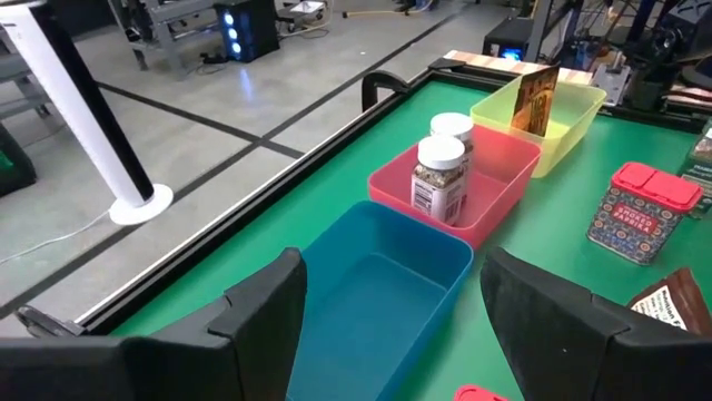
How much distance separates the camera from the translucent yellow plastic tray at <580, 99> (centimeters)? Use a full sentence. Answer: From the viewpoint of this photo, the translucent yellow plastic tray at <580, 99> is 62.1 cm away.
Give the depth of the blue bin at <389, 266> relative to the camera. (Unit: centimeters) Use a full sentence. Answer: Measured from the camera, the blue bin at <389, 266> is 40.9 cm away.
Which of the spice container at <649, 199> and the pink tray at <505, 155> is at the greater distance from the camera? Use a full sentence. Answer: In terms of distance to the camera, between the spice container at <649, 199> and the pink tray at <505, 155> the larger belongs to the pink tray.
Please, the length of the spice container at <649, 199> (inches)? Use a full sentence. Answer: Based on the photo, the length of the spice container at <649, 199> is estimated at 3.9 in.
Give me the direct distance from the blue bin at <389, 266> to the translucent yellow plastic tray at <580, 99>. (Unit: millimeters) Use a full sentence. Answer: Between the blue bin at <389, 266> and the translucent yellow plastic tray at <580, 99>, the distance is 480 mm.
